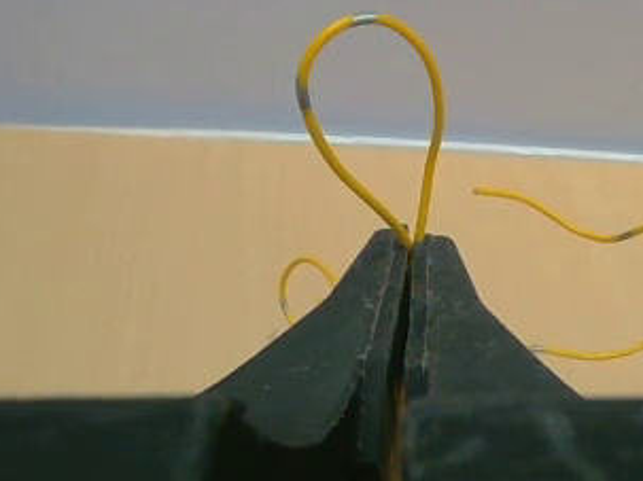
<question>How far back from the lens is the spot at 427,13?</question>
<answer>About 0.505 m</answer>
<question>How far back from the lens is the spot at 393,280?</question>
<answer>About 0.117 m</answer>
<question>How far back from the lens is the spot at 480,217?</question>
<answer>About 0.528 m</answer>
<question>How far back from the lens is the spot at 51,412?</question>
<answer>About 0.036 m</answer>
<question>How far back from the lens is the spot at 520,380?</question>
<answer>About 0.081 m</answer>
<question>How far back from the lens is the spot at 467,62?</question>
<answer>About 0.532 m</answer>
